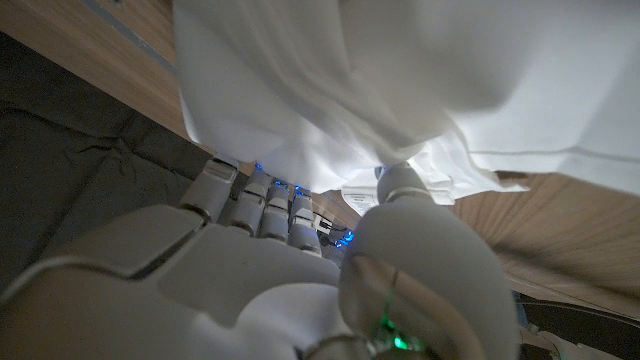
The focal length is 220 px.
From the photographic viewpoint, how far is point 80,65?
24.6 centimetres

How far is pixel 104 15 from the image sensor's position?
13.8 centimetres

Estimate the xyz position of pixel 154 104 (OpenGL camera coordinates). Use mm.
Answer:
(-202, 94, -278)

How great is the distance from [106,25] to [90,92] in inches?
12.71

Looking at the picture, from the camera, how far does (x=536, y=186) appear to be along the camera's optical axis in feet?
0.418

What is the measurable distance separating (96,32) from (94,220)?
1.362 ft

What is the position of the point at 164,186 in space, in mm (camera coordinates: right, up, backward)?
(-344, -2, -505)

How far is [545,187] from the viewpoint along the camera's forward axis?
0.125 m

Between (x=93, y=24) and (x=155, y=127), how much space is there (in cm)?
34.7

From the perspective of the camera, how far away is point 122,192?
45.0cm

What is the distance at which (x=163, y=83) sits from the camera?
8.09 inches

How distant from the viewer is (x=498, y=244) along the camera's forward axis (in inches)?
10.40

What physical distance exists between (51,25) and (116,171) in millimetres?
319

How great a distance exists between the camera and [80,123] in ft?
1.220

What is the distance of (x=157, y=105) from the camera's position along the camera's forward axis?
27.8 cm

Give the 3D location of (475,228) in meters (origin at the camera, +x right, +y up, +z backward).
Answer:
(0.174, -0.043, -0.242)

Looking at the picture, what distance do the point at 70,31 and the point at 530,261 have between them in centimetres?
52.0

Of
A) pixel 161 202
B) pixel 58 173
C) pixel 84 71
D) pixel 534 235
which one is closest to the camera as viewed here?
pixel 534 235

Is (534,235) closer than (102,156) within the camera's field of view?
Yes

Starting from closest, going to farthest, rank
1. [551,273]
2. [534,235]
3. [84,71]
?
[534,235] → [84,71] → [551,273]

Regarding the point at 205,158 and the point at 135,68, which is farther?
the point at 205,158

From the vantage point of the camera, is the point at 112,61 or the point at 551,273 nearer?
the point at 112,61

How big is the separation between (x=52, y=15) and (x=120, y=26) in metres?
0.076
